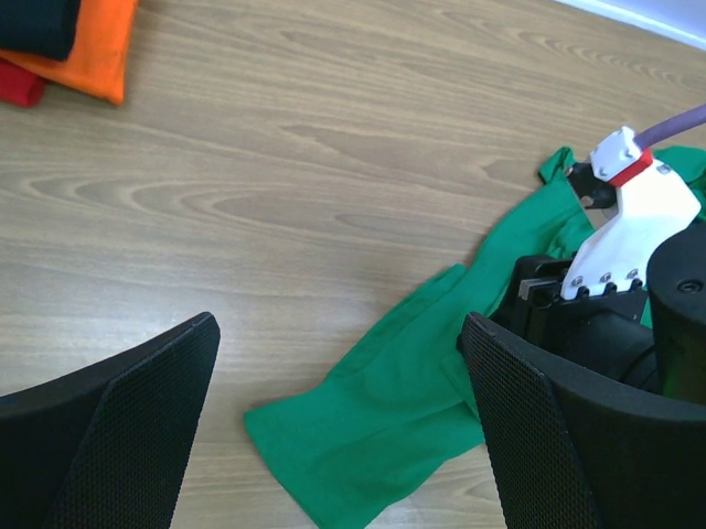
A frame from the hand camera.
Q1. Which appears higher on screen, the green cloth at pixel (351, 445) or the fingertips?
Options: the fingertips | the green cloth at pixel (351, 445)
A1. the fingertips

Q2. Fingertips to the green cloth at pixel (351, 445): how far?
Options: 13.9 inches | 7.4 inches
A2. 7.4 inches

